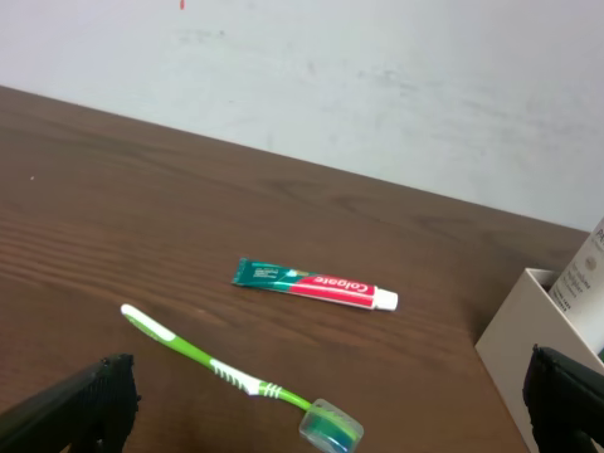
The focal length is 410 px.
How far away from the viewer does the surface at (529,79) sit in metres? A rough figure will do. roughly 0.53m
Depth comparison between the surface at (96,379) and the surface at (405,283): which is farther? the surface at (405,283)
Is it the case that the surface at (1,303) is closer to the camera than the surface at (550,223)? Return a boolean. true
need distance the surface at (529,79) to the surface at (550,223)
Give it in metres. A rough figure will do. roughly 0.23m
the surface at (345,277) further than 0.22m from cam
Return a boolean. true
What depth does the camera see the surface at (301,113) at in metres? A rough figure will do. roughly 0.58m
